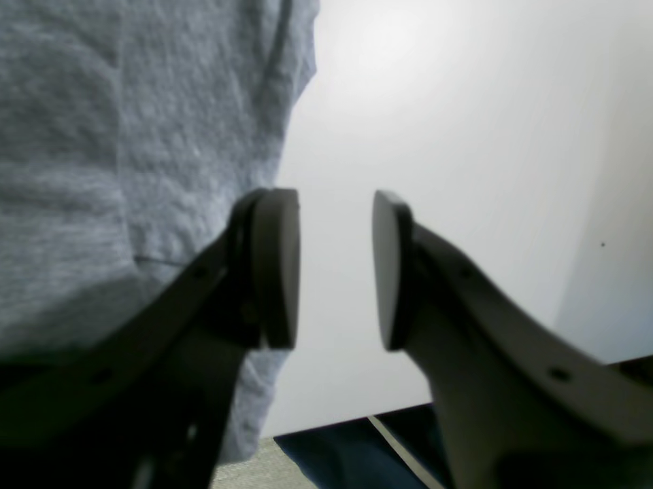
1. Along the camera's depth axis, how much farther is pixel (652,304) than pixel (421,159) in millimeters? Format: JSON
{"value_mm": 190}
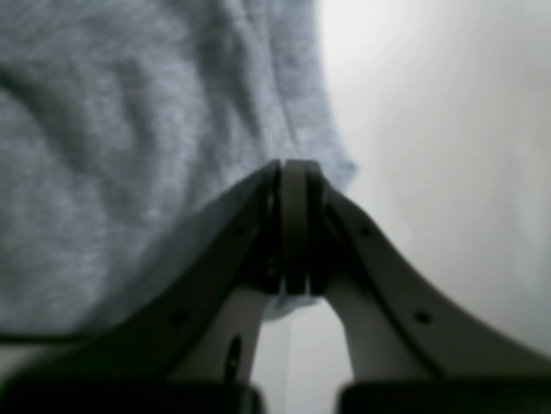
2. Along the camera's depth axis, how much farther is pixel (534,233) than pixel (315,318) in millimeters? Format: JSON
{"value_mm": 63}
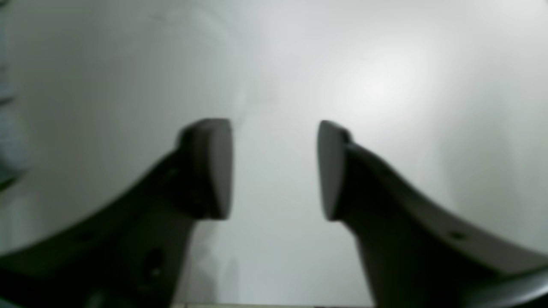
3. Along the camera's depth axis, how much farther is pixel (209,285) than pixel (338,191) in millimeters? Format: JSON
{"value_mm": 120}
